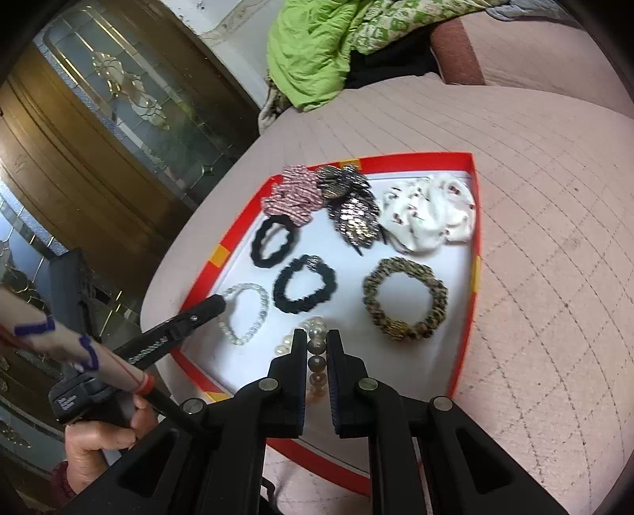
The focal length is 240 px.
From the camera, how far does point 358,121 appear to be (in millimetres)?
381

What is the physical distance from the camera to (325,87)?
0.476m

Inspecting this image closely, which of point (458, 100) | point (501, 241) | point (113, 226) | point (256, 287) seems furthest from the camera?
point (113, 226)

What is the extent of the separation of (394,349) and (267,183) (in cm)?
27.4

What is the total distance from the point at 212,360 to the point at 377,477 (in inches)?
8.09

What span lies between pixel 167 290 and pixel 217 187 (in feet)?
1.046

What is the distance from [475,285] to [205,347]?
24.3 cm

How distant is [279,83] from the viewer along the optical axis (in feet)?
1.781

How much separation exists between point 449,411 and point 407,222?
117mm

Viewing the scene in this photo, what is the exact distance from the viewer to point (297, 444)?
0.383 ft

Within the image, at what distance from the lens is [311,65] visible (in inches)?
17.34

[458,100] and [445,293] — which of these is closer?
[445,293]

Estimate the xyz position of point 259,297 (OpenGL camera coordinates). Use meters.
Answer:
(-0.050, -0.022, -0.224)

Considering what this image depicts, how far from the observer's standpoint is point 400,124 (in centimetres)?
30.7

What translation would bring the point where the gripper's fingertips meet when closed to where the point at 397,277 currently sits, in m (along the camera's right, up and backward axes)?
(0.059, 0.034, -0.036)

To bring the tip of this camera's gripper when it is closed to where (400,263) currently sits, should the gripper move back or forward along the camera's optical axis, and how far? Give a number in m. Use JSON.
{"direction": "forward", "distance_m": 0.035}

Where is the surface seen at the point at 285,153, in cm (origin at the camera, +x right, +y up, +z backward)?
(-5.5, 24.2, -44.6)

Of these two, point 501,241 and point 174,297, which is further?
point 174,297

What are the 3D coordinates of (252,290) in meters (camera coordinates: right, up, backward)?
(-0.059, -0.016, -0.236)

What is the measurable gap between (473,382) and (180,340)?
7.44 inches

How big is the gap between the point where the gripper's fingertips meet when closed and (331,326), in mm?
43

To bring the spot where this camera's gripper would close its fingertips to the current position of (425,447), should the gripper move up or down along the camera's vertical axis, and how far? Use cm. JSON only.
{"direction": "down", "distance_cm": 2.0}

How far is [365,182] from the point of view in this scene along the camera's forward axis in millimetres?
183

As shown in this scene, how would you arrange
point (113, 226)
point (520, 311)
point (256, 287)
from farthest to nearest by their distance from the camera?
point (113, 226), point (256, 287), point (520, 311)

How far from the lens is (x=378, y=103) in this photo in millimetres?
383

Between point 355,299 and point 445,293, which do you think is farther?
point 355,299

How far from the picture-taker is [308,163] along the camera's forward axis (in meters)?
0.366
